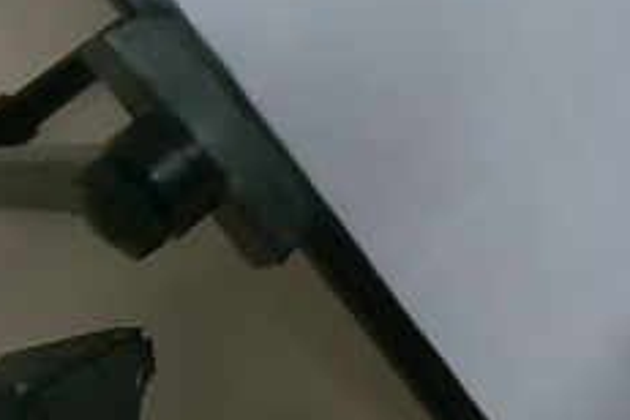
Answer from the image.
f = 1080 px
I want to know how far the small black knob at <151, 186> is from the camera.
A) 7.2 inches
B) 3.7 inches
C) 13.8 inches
B

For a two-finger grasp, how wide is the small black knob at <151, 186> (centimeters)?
1.2 centimeters

